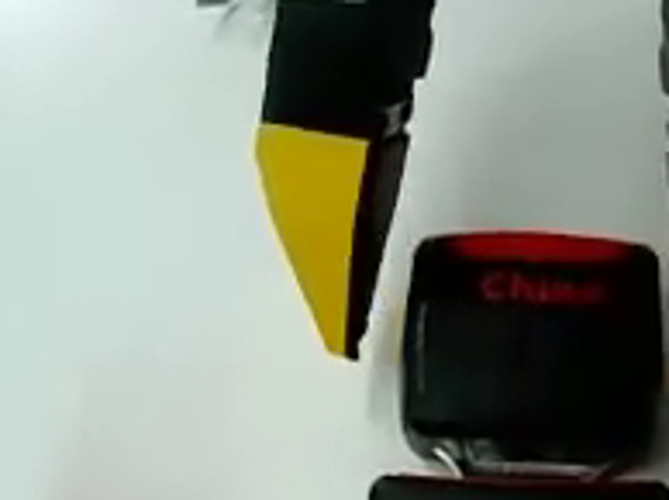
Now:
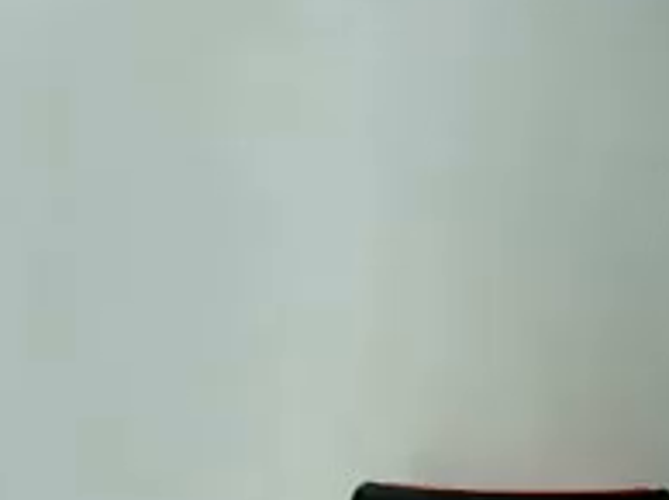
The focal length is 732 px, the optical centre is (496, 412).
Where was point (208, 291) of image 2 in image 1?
out of view
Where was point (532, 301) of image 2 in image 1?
[148, 364]
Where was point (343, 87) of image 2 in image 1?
[72, 198]
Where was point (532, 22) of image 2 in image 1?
[221, 133]
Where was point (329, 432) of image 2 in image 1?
out of view
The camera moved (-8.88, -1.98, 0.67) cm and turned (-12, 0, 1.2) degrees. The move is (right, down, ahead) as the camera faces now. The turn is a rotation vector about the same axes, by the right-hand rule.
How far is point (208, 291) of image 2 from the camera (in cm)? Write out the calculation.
Match in image 1: out of view, so can't triangulate
Estimated depth ≈ 14.8 cm
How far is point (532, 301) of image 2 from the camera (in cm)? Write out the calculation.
Match in image 1: (148, 364)
Lens distortion: too large to triangulate
Estimated depth ≈ 14.4 cm
